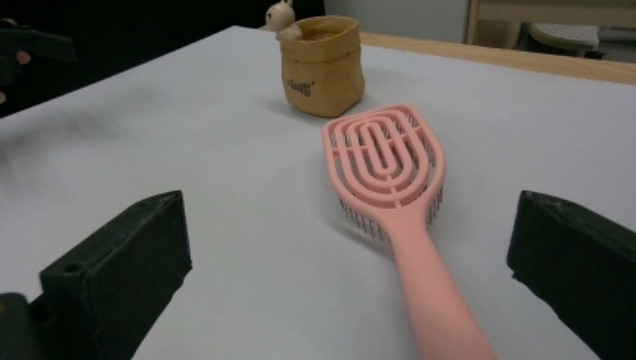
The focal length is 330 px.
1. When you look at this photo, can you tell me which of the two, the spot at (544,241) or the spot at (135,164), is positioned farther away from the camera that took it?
The spot at (135,164)
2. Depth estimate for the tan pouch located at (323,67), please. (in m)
0.290 m
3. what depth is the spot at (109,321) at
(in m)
0.061 m
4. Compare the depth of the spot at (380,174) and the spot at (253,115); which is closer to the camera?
The spot at (380,174)
